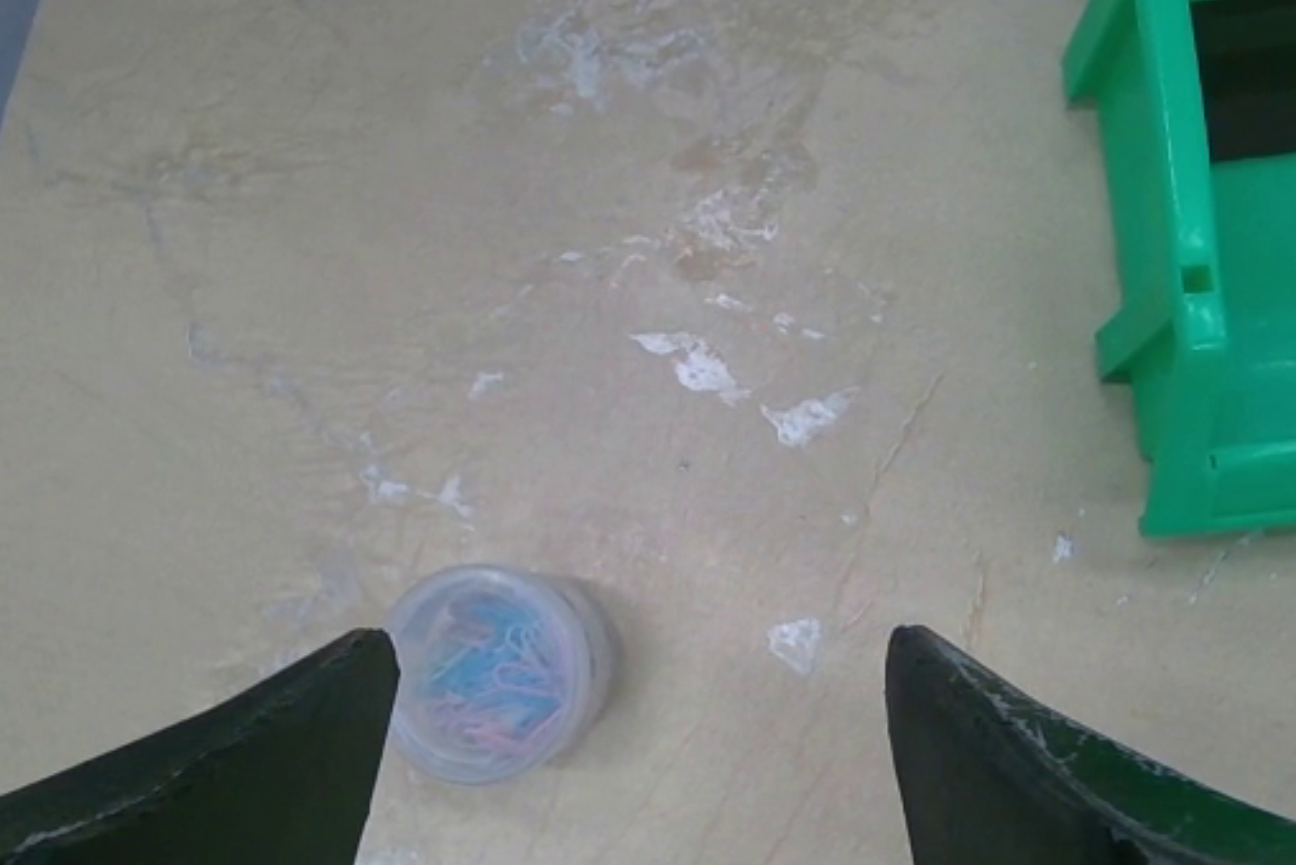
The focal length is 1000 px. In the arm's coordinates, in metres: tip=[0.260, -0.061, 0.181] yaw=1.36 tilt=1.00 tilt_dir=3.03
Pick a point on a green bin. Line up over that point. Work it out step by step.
Green bin: at (1281, 54)
Spot straight below the gripper: (741, 649)
Gap right in the image ≈ 0.170 m
Gap up in the image ≈ 0.181 m
Image right, in the arm's axes = (cos(yaw), sin(yaw)) = (cos(1.36), sin(1.36)) = (0.209, 0.978)
Image up, in the arm's axes = (-sin(yaw), cos(yaw)) = (-0.978, 0.209)
Move = gap right · image right + gap up · image up = 0.170 · (0.209, 0.978) + 0.181 · (-0.978, 0.209) = (-0.141, 0.204) m
Target = tip + move = (0.260, -0.061) + (-0.141, 0.204) = (0.119, 0.143) m
Distance to move = √((-0.141)² + 0.204²) = 0.248 m
Lined up before moving (within 0.02 m)? 0.248 ≥ 0.02, so no
